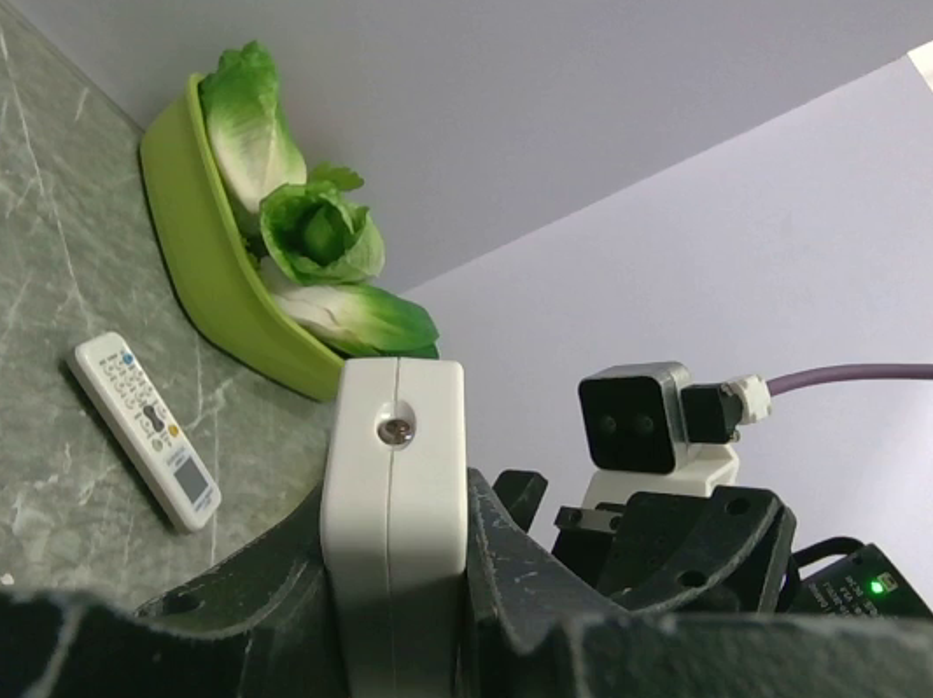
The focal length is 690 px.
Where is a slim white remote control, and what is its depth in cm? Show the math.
Pixel: (105, 368)
Edge pixels: (89, 341), (207, 521)
Size in the image = sqrt((207 - 89)^2 + (521 - 341)^2) = 215 px
Actual size ≈ 13.0 cm
Distance = focal length * actual size / size in the image = 690 * 13.0 / 215 = 41.7 cm
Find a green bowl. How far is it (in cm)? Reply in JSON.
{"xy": [226, 300], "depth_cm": 55.2}
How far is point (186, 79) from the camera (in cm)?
64.6
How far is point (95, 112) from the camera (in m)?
0.58
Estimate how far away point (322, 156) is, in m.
0.78
